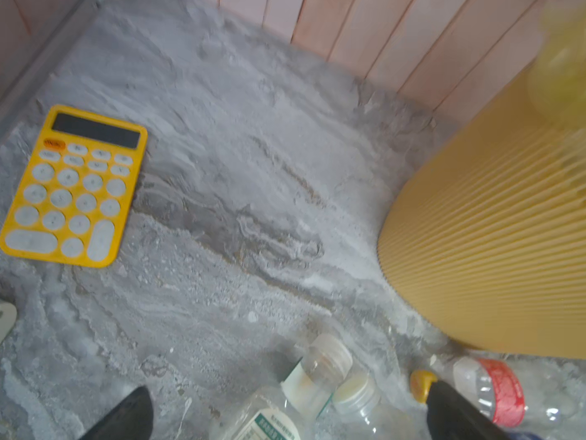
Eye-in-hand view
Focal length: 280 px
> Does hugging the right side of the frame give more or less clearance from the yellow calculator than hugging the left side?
more
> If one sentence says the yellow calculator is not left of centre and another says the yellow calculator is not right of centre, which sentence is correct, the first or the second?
the second
